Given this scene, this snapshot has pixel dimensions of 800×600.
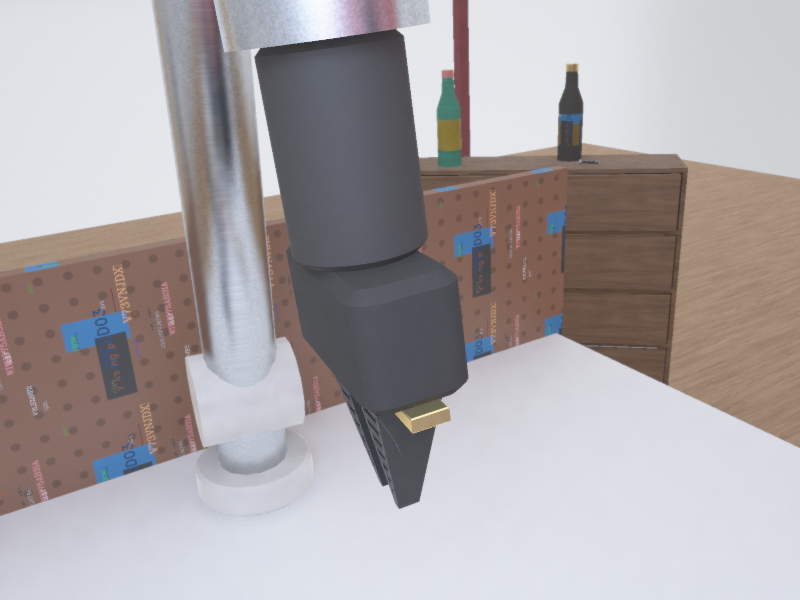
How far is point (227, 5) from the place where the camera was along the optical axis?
23.8 centimetres

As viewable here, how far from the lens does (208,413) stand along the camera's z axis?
71.8cm

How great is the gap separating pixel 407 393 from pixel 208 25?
0.415 m

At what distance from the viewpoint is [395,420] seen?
0.931 ft

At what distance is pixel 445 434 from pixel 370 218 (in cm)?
66.0

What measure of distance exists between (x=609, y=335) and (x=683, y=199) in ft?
1.250

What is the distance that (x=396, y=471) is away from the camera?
302 mm

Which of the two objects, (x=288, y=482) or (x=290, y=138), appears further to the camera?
(x=288, y=482)

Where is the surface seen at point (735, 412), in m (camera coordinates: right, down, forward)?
(0.969, 0.325, 2.153)

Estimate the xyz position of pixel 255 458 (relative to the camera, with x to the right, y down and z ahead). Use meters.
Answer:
(-0.148, 0.163, 0.765)

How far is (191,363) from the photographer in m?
0.735

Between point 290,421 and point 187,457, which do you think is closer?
point 290,421

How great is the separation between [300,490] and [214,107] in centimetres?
40.2

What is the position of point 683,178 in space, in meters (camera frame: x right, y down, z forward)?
(0.659, -0.282, 1.732)

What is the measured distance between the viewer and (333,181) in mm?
254

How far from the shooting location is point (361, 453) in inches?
33.84

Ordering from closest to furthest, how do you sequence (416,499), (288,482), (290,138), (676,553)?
(290,138) < (416,499) < (676,553) < (288,482)

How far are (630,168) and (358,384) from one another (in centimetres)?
162.3

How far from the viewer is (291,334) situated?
2.959ft

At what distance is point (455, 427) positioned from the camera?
902 mm

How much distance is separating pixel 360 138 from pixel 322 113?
15mm

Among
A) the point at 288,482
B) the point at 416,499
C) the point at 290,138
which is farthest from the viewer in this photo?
the point at 288,482
